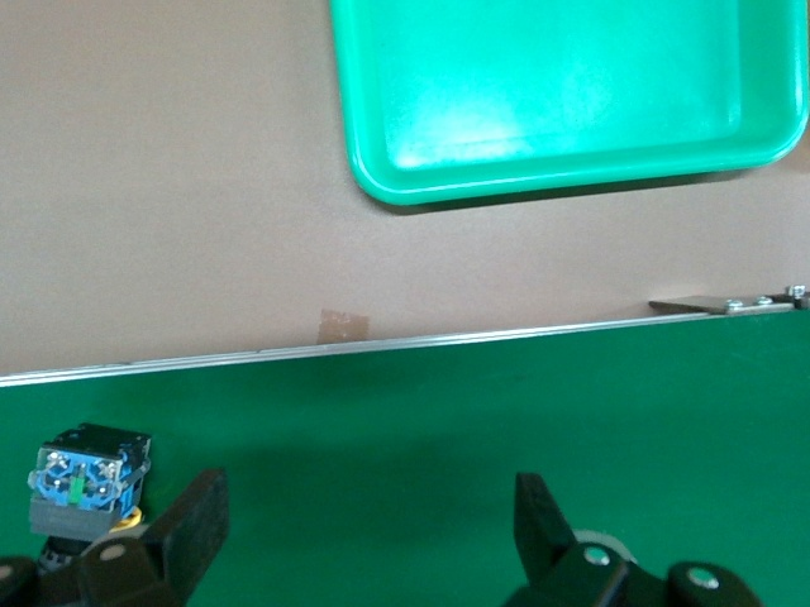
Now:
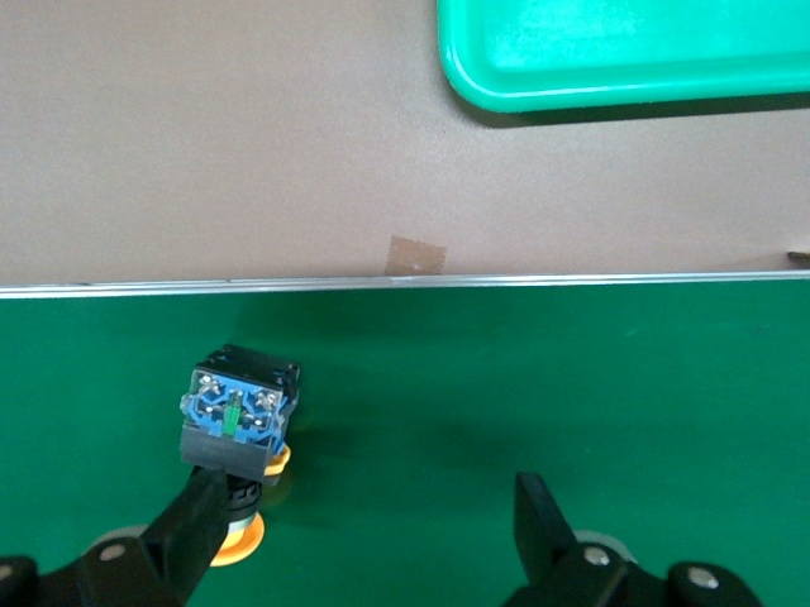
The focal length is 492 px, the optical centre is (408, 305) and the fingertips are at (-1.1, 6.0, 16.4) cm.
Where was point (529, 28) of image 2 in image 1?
[422, 136]
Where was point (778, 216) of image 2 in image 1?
[637, 273]
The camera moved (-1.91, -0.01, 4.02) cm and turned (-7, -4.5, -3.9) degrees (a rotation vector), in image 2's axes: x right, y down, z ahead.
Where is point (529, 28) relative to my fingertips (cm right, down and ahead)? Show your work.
Match in image 1: (422, 136)
Lens distortion: small
With the camera's turn undone = (422, 136) rotated by (7, 4.5, 3.9) degrees = (477, 67)
Disparity in x = 477 - 529 = -52 px
Pixels from centre = 477 - 408 = 69 px
Depth = (focal length * move right - pixels from centre * move ahead) / disparity = (492 * (-1.91) - 69 * 4.02) / (-52) = (-939.72 - 277.38) / (-52) = -1217.1 / (-52) = 23.4 cm
Right of the camera ≈ 5.9 cm
Down from the camera ≈ -13.3 cm
Offset = (right, down, depth) - fingertips = (5.9, -13.3, 23.4) - (-1.1, 6.0, 16.4) = (7.0, -19.3, 7.0) cm
Would the fingertips close on that exact spot? no
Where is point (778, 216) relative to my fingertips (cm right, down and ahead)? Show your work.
Match in image 1: (637, 273)
Lens distortion: small
With the camera's turn undone = (637, 273) rotated by (7, 4.5, 3.9) degrees = (693, 227)
Disparity in x = 693 - 778 = -85 px
Pixels from centre = 693 - 408 = 285 px
Depth = (focal length * move right - pixels from centre * move ahead) / disparity = (492 * (-1.91) - 285 * 4.02) / (-85) = (-939.72 - 1145.7) / (-85) = -2085.42 / (-85) = 24.5 cm
Right of the camera ≈ 18.7 cm
Down from the camera ≈ -4.5 cm
Offset = (right, down, depth) - fingertips = (18.7, -4.5, 24.5) - (-1.1, 6.0, 16.4) = (19.8, -10.5, 8.1) cm
Would the fingertips close on that exact spot? no
